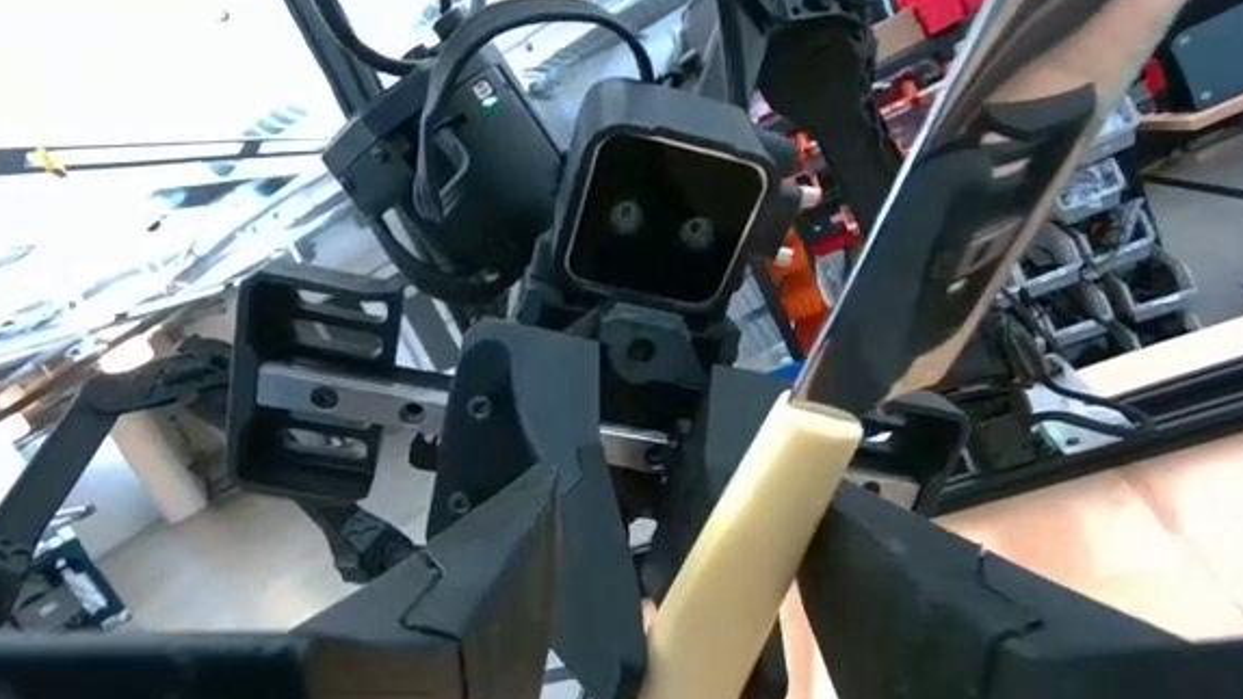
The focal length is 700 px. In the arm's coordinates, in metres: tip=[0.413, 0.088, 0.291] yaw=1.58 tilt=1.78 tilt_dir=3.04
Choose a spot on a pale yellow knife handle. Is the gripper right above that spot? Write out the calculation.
Pale yellow knife handle: at (713, 624)
Where the gripper would land: (752, 656)
Error right in the picture ≈ -0.002 m
Error up in the picture ≈ -0.013 m (measured in the arm's xy plane; from this camera angle, the point appears above the landing spot)
Picture right, in the arm's axes = (cos(yaw), sin(yaw)) = (cos(1.58), sin(1.58)) = (-0.009, 1.000)
Picture up, in the arm's axes = (-sin(yaw), cos(yaw)) = (-1.000, -0.009)
Move = error right × picture right + error up × picture up = -0.002 × (-0.009, 1.000) + (-0.013) × (-1.000, -0.009) = (0.013, -0.002) m
Target = tip + move = (0.413, 0.088) + (0.013, -0.002) = (0.426, 0.086) m
Distance to move = √(0.013² + (-0.002)²) = 0.013 m
Lined up (within 0.02 m)? 0.013 < 0.02, so yes
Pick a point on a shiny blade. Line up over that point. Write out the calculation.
Shiny blade: at (1064, 35)
Where the gripper would land: (752, 656)
Error right in the picture ≈ 0.055 m
Error up in the picture ≈ -0.036 m (measured in the arm's xy plane; from this camera angle, the point appears above the landing spot)
Picture right, in the arm's axes = (cos(yaw), sin(yaw)) = (cos(1.58), sin(1.58)) = (-0.009, 1.000)
Picture up, in the arm's axes = (-sin(yaw), cos(yaw)) = (-1.000, -0.009)
Move = error right × picture right + error up × picture up = 0.055 × (-0.009, 1.000) + (-0.036) × (-1.000, -0.009) = (0.036, 0.055) m
Target = tip + move = (0.413, 0.088) + (0.036, 0.055) = (0.449, 0.143) m
Distance to move = √(0.036² + 0.055²) = 0.066 m
Already lined up (within 0.02 m)? 0.066 ≥ 0.02, so no
